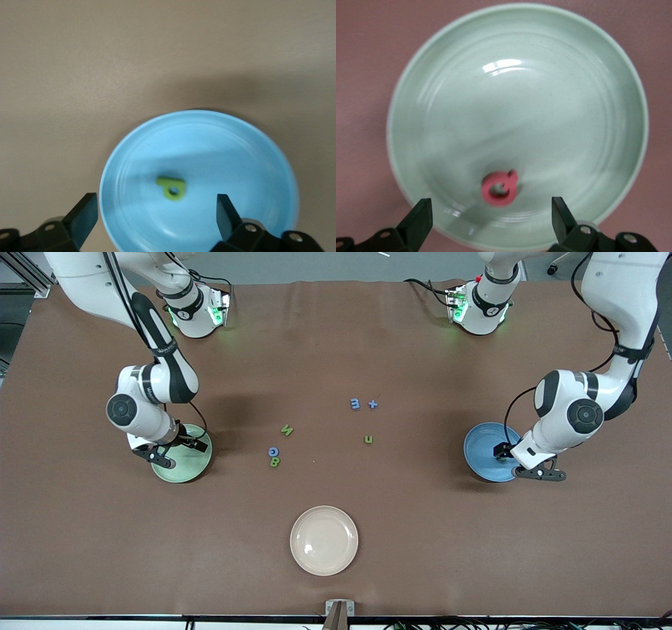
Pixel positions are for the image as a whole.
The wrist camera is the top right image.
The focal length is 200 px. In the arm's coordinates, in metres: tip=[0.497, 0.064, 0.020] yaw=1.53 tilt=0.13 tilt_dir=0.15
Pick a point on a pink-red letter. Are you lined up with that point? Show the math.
Pink-red letter: pixel (501, 188)
Where the gripper would land: (492, 189)
Gap right in the image: about 0.008 m
Gap up in the image: about -0.002 m
Image right, in the arm's axes = (cos(yaw), sin(yaw)) = (cos(1.53), sin(1.53)) = (0.041, 0.999)
Image up, in the arm's axes = (-sin(yaw), cos(yaw)) = (-0.999, 0.041)
Move = gap right * image right + gap up * image up = 0.008 * (0.041, 0.999) + (-0.002) * (-0.999, 0.041) = (0.002, 0.008) m
Target = tip + move = (0.497, 0.064) + (0.002, 0.008) = (0.499, 0.072) m
Distance to move = sqrt(0.002^2 + 0.008^2) = 0.008 m
Lined up (within 0.02 m)? 0.008 < 0.02, so yes
